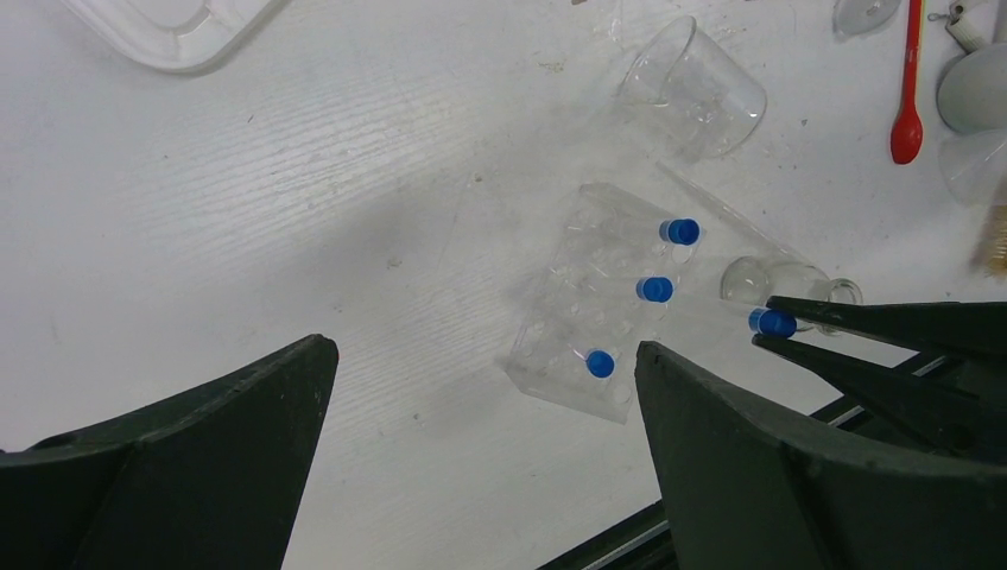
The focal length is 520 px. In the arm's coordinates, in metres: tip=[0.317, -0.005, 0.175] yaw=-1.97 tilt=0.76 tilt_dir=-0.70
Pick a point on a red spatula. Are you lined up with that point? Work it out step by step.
Red spatula: at (907, 130)
Where the gripper would land, going straight down: (419, 275)
Gap right in the image ~ 0.360 m
Gap up in the image ~ 0.099 m
Image right, in the arm's axes = (cos(yaw), sin(yaw)) = (cos(-1.97), sin(-1.97)) = (-0.389, -0.921)
Image up, in the arm's axes = (-sin(yaw), cos(yaw)) = (0.921, -0.389)
Move = gap right * image right + gap up * image up = 0.360 * (-0.389, -0.921) + 0.099 * (0.921, -0.389) = (-0.049, -0.370) m
Target = tip + move = (0.317, -0.005) + (-0.049, -0.370) = (0.268, -0.375) m
Length of the move = sqrt((-0.049)**2 + (-0.370)**2) = 0.373 m
Lined up (within 0.02 m)? 0.373 >= 0.02, so no
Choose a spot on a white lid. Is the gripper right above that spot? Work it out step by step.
White lid: at (169, 35)
Where the gripper would land, going straight down: (419, 275)
Gap right in the image ~ -0.122 m
Gap up in the image ~ 0.125 m
Image right, in the arm's axes = (cos(yaw), sin(yaw)) = (cos(-1.97), sin(-1.97)) = (-0.389, -0.921)
Image up, in the arm's axes = (-sin(yaw), cos(yaw)) = (0.921, -0.389)
Move = gap right * image right + gap up * image up = -0.122 * (-0.389, -0.921) + 0.125 * (0.921, -0.389) = (0.163, 0.064) m
Target = tip + move = (0.317, -0.005) + (0.163, 0.064) = (0.480, 0.059) m
Length of the move = sqrt(0.163**2 + 0.064**2) = 0.175 m
Lined up (within 0.02 m)? 0.175 >= 0.02, so no
